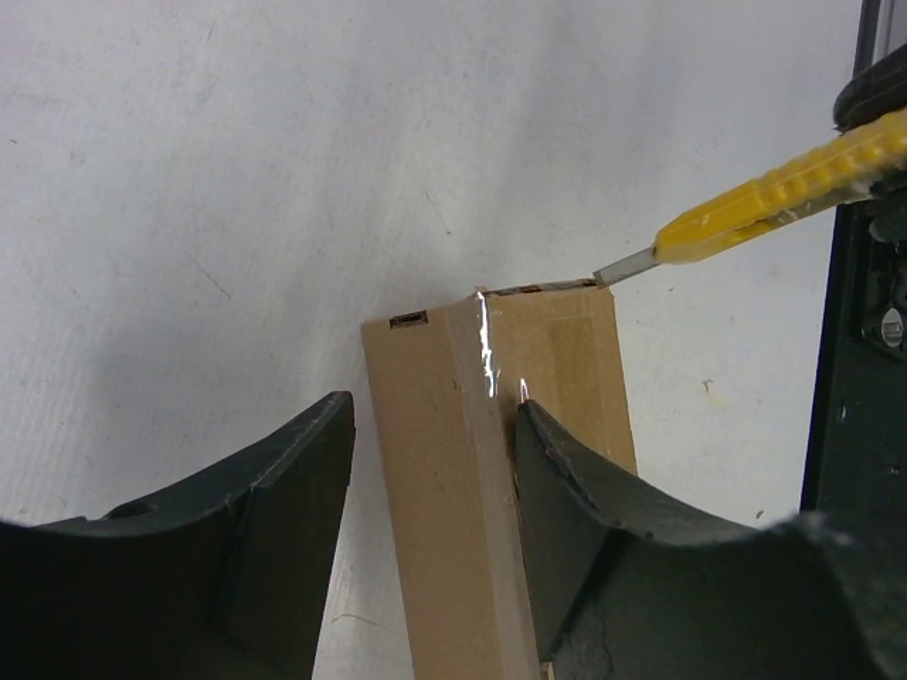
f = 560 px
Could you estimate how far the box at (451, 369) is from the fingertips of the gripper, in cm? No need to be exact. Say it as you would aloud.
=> three centimetres
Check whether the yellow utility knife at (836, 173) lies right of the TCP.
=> yes
